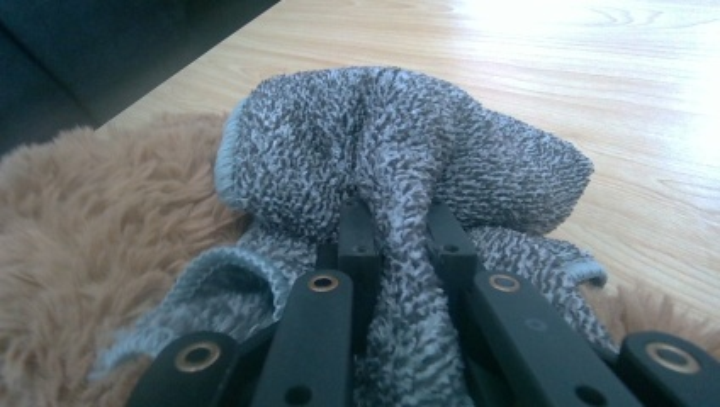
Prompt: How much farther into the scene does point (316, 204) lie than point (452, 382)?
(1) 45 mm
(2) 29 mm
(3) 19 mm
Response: 2

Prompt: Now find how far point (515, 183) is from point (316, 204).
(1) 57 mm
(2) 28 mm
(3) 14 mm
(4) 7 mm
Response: 1

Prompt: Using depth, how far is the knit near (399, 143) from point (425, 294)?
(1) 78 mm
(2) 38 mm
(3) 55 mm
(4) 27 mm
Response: 2

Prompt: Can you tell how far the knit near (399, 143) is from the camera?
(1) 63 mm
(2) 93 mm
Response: 2

